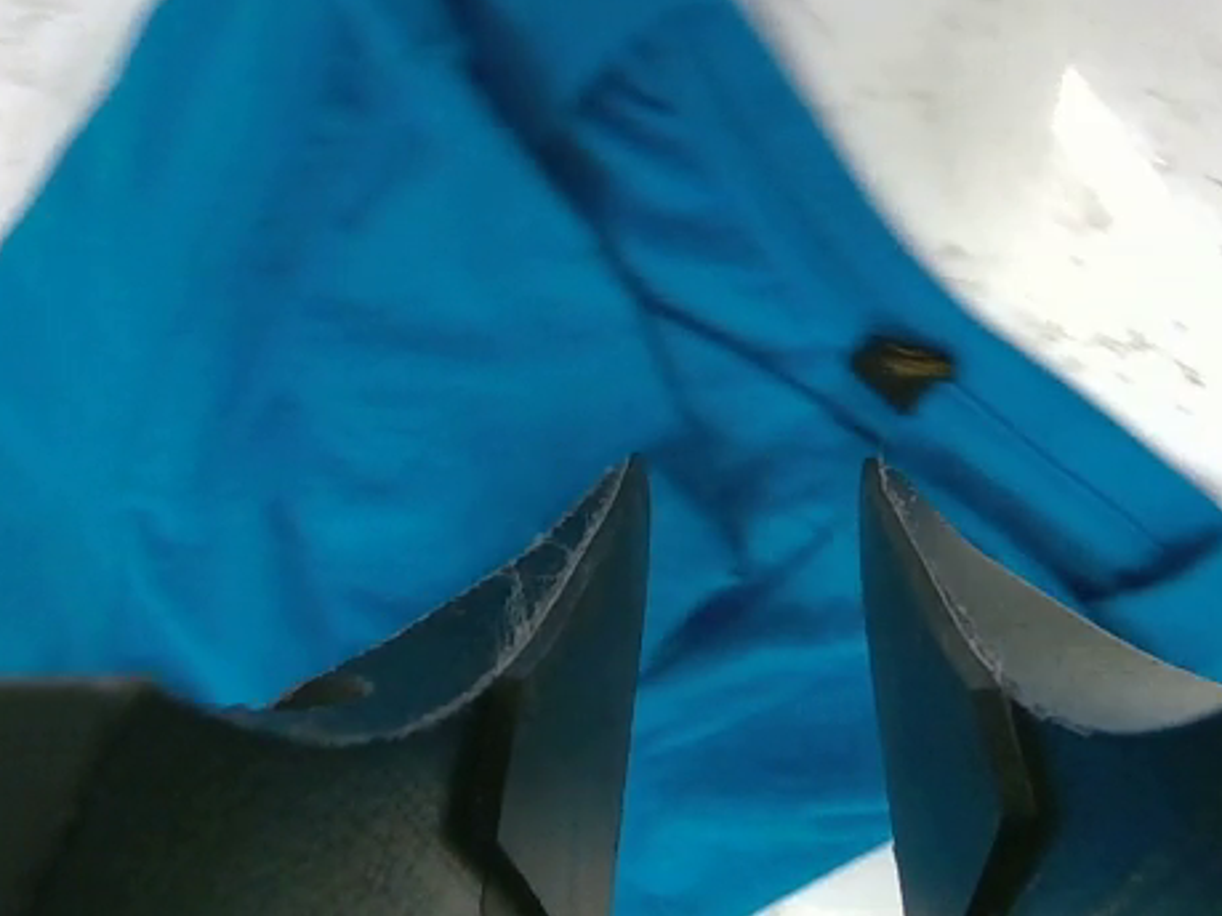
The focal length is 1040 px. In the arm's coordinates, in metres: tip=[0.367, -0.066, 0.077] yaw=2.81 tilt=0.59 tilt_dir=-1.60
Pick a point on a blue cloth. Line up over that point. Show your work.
Blue cloth: pixel (445, 209)
Going straight down, the gripper lands at: (813, 359)
Gap right in the image ≈ -0.070 m
Gap up in the image ≈ 0.030 m
Image right, in the arm's axes = (cos(yaw), sin(yaw)) = (cos(2.81), sin(2.81)) = (-0.946, 0.326)
Image up, in the arm's axes = (-sin(yaw), cos(yaw)) = (-0.326, -0.946)
Move = gap right × image right + gap up × image up = -0.070 × (-0.946, 0.326) + 0.030 × (-0.326, -0.946) = (0.056, -0.051) m
Goal = tip + move = (0.367, -0.066) + (0.056, -0.051) = (0.423, -0.117) m
Distance to move = √(0.056² + (-0.051)²) = 0.076 m
Lined up before moving (within 0.02 m)? 0.076 ≥ 0.02, so no
